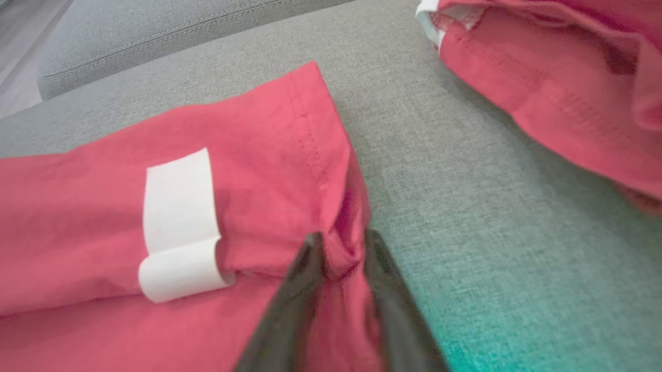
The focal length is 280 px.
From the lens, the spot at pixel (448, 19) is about 129 millimetres away.
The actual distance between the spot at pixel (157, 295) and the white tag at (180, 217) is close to 27 millimetres.
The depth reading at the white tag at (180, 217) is 96 millimetres.
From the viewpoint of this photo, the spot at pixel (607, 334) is 72 millimetres away.
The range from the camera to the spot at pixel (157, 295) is 91 millimetres.
